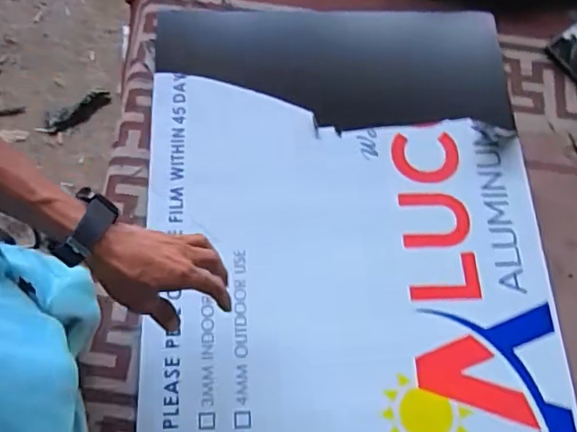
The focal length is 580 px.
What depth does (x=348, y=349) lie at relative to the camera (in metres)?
0.621

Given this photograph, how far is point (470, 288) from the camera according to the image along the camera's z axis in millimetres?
658

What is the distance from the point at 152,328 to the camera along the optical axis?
0.612 metres

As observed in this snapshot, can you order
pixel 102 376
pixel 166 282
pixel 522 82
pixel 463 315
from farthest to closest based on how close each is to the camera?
pixel 522 82 → pixel 463 315 → pixel 102 376 → pixel 166 282

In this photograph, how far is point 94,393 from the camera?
22.90 inches

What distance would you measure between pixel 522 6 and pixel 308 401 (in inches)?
23.51

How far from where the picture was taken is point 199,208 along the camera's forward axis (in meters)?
0.663

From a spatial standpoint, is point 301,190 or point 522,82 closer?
point 301,190

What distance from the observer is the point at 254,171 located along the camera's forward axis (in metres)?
0.681

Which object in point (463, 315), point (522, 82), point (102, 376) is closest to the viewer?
point (102, 376)

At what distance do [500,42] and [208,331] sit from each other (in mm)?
545

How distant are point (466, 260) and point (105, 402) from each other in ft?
1.376

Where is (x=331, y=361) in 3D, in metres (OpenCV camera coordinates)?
(0.043, 0.152, 0.615)

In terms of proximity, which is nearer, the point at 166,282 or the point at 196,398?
the point at 166,282

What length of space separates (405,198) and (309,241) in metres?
0.126

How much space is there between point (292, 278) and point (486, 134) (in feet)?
0.994

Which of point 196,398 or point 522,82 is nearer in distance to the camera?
point 196,398

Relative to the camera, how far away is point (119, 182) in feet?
2.193

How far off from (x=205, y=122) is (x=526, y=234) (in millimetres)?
400

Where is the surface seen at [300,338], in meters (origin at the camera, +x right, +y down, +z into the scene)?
(0.011, 0.130, 0.622)

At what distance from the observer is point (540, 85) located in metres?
0.754

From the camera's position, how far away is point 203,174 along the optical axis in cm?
67.5

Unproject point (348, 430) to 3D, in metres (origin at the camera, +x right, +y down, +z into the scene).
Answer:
(0.058, 0.216, 0.593)
